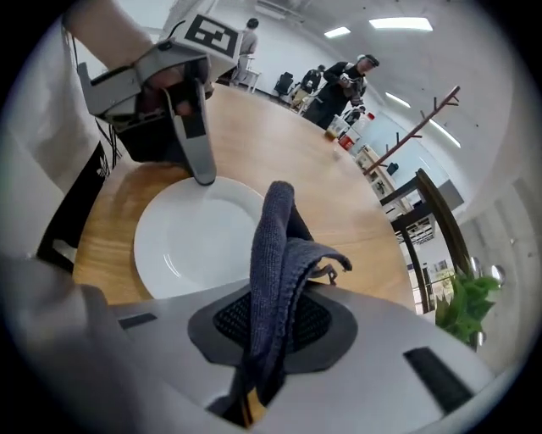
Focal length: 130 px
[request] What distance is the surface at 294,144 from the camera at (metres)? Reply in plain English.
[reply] The surface at 294,144 lies at roughly 0.327 metres from the camera.
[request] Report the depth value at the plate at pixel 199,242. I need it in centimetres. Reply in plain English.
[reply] Relative to the camera, the plate at pixel 199,242 sits at a depth of 11.6 centimetres.
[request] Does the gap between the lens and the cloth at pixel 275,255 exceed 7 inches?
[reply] no
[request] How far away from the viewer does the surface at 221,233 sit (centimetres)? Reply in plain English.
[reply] The z-distance from the camera to the surface at 221,233 is 12.9 centimetres.
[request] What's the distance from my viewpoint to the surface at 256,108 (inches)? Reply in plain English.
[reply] The surface at 256,108 is at a depth of 14.3 inches.
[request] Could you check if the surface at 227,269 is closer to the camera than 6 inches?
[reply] yes
